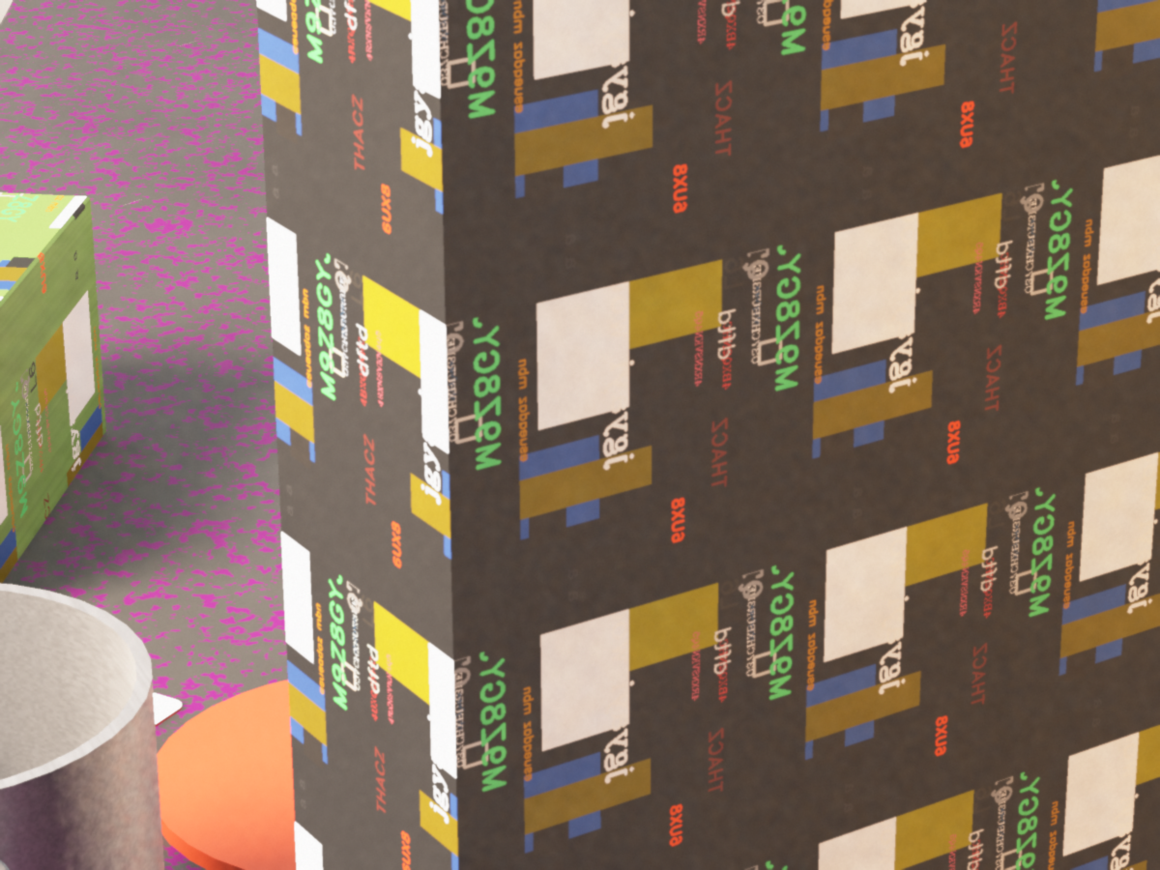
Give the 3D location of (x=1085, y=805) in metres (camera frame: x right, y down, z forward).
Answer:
(0.088, 0.065, 0.585)

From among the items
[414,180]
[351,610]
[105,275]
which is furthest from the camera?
[105,275]

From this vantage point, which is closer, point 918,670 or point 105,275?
point 918,670

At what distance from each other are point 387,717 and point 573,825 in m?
0.034

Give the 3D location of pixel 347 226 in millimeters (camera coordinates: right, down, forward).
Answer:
(-34, -31, 494)

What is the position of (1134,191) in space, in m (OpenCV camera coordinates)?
(0.090, -0.039, 0.541)

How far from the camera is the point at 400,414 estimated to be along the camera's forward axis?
49.3 centimetres

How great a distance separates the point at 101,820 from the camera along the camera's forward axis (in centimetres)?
62.3

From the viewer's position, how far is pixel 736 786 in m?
0.537

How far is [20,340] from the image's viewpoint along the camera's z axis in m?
0.879

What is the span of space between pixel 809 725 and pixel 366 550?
8.1cm

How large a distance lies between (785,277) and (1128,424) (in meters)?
0.083

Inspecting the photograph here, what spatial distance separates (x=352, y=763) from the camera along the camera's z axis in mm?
535

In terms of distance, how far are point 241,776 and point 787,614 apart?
0.272m

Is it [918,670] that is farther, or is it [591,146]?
[918,670]

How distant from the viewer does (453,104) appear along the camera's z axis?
0.463 meters

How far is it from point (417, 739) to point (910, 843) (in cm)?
9.8

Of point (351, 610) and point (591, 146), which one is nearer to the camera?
point (591, 146)

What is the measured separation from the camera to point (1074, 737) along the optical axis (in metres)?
0.577

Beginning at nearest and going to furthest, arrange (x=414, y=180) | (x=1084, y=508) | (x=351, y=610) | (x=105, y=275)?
(x=414, y=180), (x=351, y=610), (x=1084, y=508), (x=105, y=275)

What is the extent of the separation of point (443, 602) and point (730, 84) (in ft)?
0.286

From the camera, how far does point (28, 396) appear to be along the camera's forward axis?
2.916 ft

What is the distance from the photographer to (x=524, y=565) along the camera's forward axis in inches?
19.59
